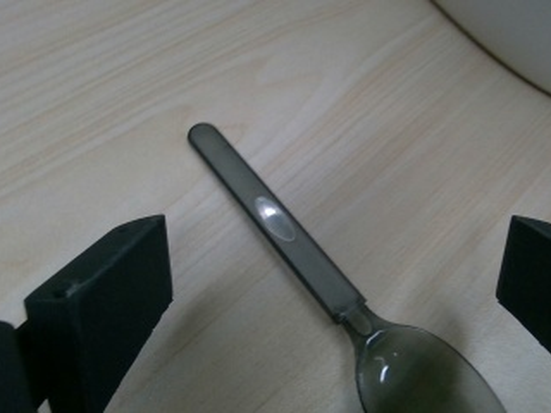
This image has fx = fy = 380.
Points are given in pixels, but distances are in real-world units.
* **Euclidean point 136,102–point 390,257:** 109 millimeters
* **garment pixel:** not found
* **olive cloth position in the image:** no olive cloth visible
